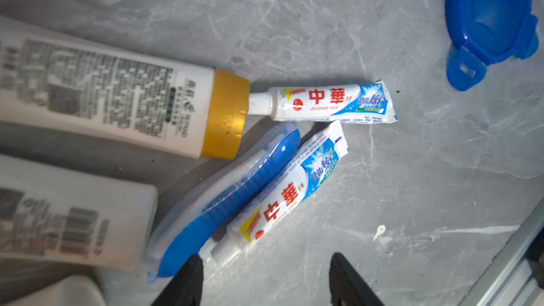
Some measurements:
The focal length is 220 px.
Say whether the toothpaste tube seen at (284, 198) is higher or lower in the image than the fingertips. Higher.
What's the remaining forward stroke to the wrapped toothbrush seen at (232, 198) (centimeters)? About 3.2 cm.
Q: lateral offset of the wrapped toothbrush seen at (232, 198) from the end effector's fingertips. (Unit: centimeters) Left 1.9 cm.
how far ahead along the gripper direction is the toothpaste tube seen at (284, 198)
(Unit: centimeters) About 3.9 cm.
